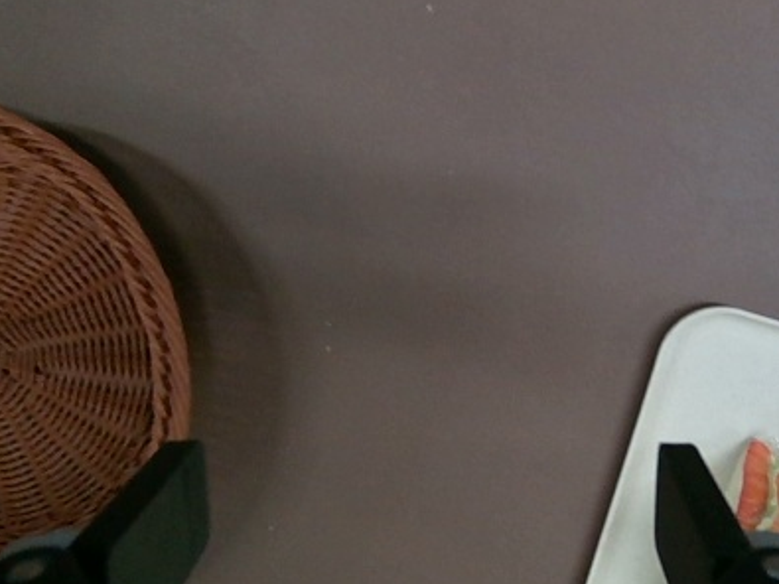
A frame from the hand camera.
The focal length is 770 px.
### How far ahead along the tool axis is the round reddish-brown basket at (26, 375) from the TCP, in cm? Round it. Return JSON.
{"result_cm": 26}

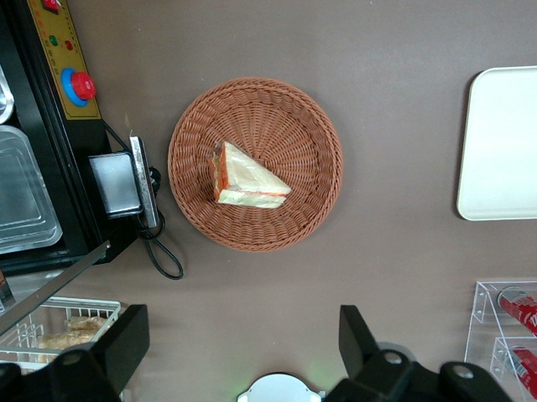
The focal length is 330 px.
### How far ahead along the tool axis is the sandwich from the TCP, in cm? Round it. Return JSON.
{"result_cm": 34}

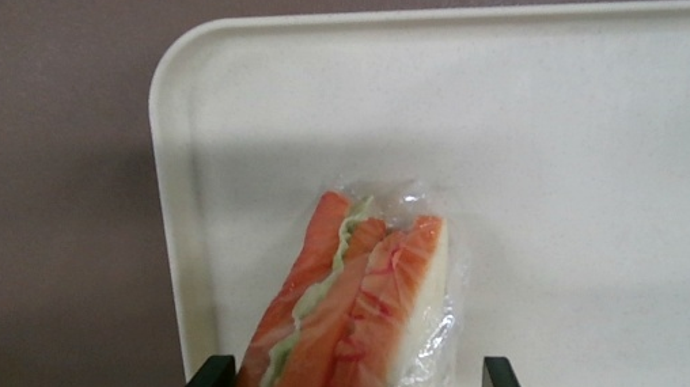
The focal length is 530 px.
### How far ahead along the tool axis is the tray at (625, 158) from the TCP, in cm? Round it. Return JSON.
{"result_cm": 6}

